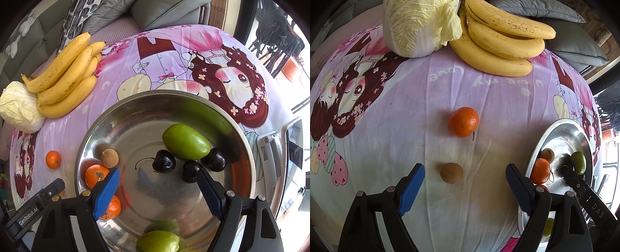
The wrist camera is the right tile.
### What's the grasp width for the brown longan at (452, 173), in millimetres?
about 26 mm

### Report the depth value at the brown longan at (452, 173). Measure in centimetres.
about 12.2 cm

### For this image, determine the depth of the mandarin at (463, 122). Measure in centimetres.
about 12.5 cm

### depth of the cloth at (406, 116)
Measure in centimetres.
about 14.3 cm

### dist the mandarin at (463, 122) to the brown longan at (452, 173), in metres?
about 0.056 m

